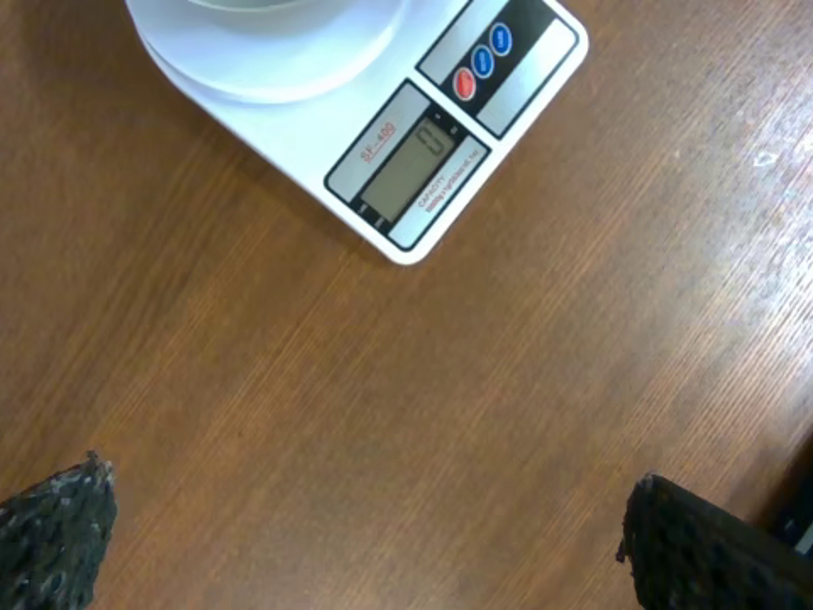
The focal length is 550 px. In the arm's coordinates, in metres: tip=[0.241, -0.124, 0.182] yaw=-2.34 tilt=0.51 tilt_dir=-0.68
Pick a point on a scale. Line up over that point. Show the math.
Scale: pixel (383, 94)
Spot straight below the gripper: (393, 390)
Offset right in the image ~ -0.006 m
Offset up in the image ~ 0.147 m
Image right, in the arm's axes = (cos(yaw), sin(yaw)) = (cos(-2.34), sin(-2.34)) = (-0.696, -0.718)
Image up, in the arm's axes = (-sin(yaw), cos(yaw)) = (0.718, -0.696)
Move = offset right * image right + offset up * image up = -0.006 * (-0.696, -0.718) + 0.147 * (0.718, -0.696) = (0.110, -0.098) m
Goal = tip + move = (0.241, -0.124) + (0.110, -0.098) = (0.351, -0.222) m
Length of the move = sqrt(0.110**2 + (-0.098)**2) = 0.147 m
Lined up to begin with (within 0.02 m)? 0.147 >= 0.02, so no
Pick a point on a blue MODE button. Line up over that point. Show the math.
Blue MODE button: pixel (500, 31)
Spot straight below the gripper: (393, 390)
Offset right in the image ~ 0.052 m
Offset up in the image ~ 0.181 m
Image right, in the arm's axes = (cos(yaw), sin(yaw)) = (cos(-2.34), sin(-2.34)) = (-0.696, -0.718)
Image up, in the arm's axes = (-sin(yaw), cos(yaw)) = (0.718, -0.696)
Move = offset right * image right + offset up * image up = 0.052 * (-0.696, -0.718) + 0.181 * (0.718, -0.696) = (0.094, -0.163) m
Goal = tip + move = (0.241, -0.124) + (0.094, -0.163) = (0.335, -0.287) m
Length of the move = sqrt(0.094**2 + (-0.163)**2) = 0.188 m
Lined up to begin with (within 0.02 m)? 0.188 >= 0.02, so no
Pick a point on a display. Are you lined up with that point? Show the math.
Display: pixel (420, 155)
Spot straight below the gripper: (393, 390)
Offset right in the image ~ 0.013 m
Offset up in the image ~ 0.118 m
Image right, in the arm's axes = (cos(yaw), sin(yaw)) = (cos(-2.34), sin(-2.34)) = (-0.696, -0.718)
Image up, in the arm's axes = (-sin(yaw), cos(yaw)) = (0.718, -0.696)
Move = offset right * image right + offset up * image up = 0.013 * (-0.696, -0.718) + 0.118 * (0.718, -0.696) = (0.076, -0.091) m
Goal = tip + move = (0.241, -0.124) + (0.076, -0.091) = (0.317, -0.215) m
Length of the move = sqrt(0.076**2 + (-0.091)**2) = 0.119 m
Lined up (within 0.02 m)? 0.119 >= 0.02, so no
